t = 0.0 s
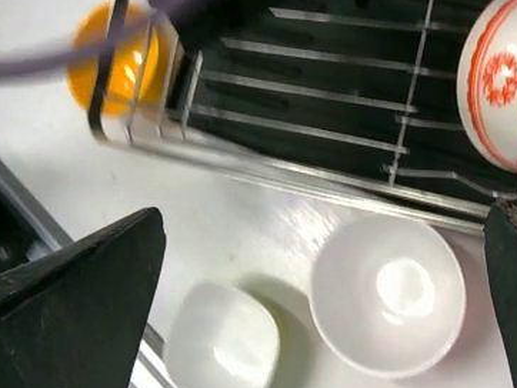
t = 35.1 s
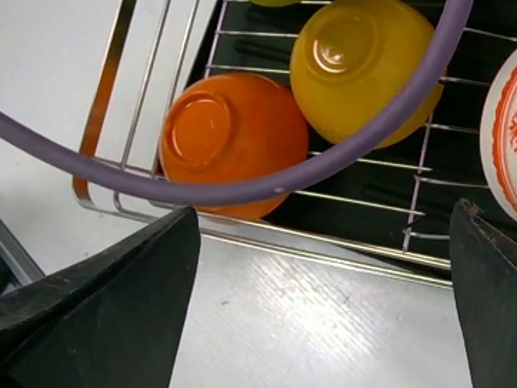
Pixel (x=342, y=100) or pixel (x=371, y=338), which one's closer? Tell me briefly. Pixel (x=342, y=100), by the look of it.
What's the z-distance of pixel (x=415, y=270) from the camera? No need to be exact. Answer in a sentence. I'd estimate 38 centimeters.
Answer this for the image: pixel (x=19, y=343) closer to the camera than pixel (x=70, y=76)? yes
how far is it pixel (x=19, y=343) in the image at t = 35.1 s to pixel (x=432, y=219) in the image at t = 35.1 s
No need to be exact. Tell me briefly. Best guess: 33 centimeters.
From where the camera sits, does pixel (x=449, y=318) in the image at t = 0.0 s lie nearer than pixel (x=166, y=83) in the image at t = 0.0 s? yes
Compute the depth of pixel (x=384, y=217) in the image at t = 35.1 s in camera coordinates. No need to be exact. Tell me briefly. Roughly 39 centimeters from the viewpoint.
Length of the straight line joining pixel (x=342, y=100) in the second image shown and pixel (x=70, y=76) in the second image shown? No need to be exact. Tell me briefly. Estimated: 38 centimeters.
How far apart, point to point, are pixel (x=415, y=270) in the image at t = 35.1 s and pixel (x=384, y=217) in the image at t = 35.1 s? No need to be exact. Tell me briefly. About 4 centimeters apart.
